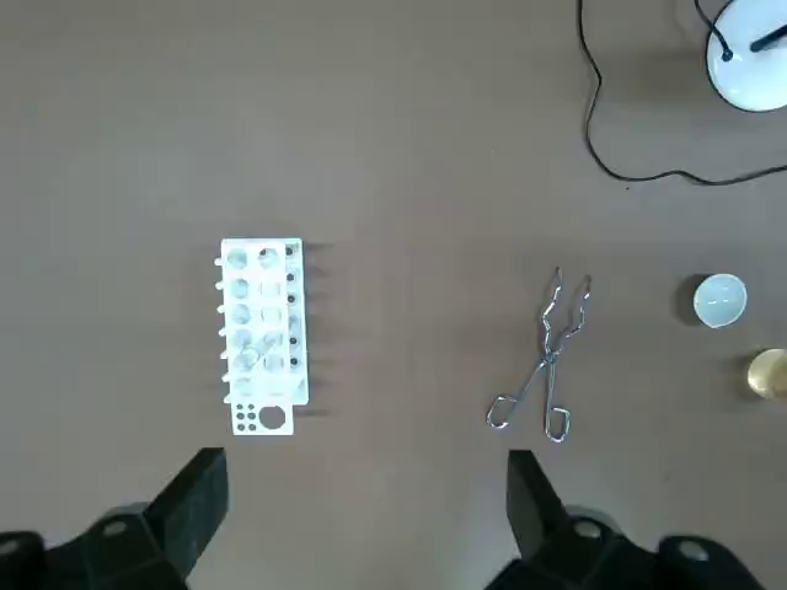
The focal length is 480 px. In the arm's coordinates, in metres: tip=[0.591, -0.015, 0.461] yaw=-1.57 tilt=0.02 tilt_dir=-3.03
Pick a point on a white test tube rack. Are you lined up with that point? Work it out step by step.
White test tube rack: at (260, 337)
Where the gripper would land: (394, 287)
Error right in the image ≈ -0.149 m
Error up in the image ≈ -0.043 m
Image right, in the arm's axes = (cos(yaw), sin(yaw)) = (cos(-1.57), sin(-1.57)) = (0.001, -1.000)
Image up, in the arm's axes = (-sin(yaw), cos(yaw)) = (1.000, 0.001)
Move = error right * image right + error up * image up = -0.149 * (0.001, -1.000) + (-0.043) * (1.000, 0.001) = (-0.043, 0.149) m
New position = tip + move = (0.591, -0.015) + (-0.043, 0.149) = (0.548, 0.134) m
Distance to move = sqrt((-0.043)^2 + 0.149^2) = 0.155 m
Lined up (within 0.02 m)? 0.155 >= 0.02, so no
